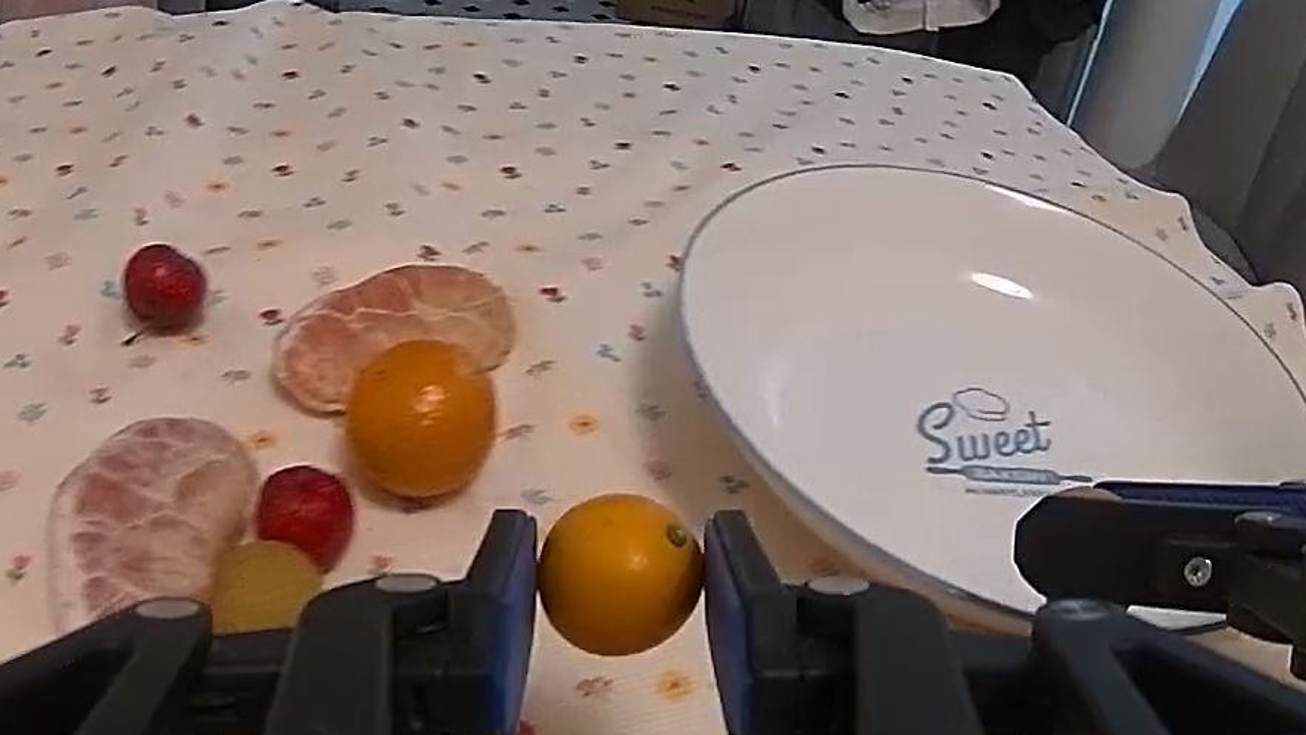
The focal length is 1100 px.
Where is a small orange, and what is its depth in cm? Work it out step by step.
Location: (420, 420)
Endpoints: (421, 340), (421, 500)
Span in pixels = 500 - 340 = 160 px
Real span ~ 3.9 cm
Depth = focal length * real span / span in pixels = 1100 * 3.9 / 160 = 26.8 cm
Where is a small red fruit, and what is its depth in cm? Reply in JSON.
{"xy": [306, 505], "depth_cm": 23.7}
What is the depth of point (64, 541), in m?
0.210
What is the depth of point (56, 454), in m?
0.253
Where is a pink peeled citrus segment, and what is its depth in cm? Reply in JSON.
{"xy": [339, 333], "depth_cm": 29.0}
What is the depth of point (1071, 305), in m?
0.364
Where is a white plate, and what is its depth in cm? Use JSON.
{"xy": [928, 352], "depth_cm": 34.3}
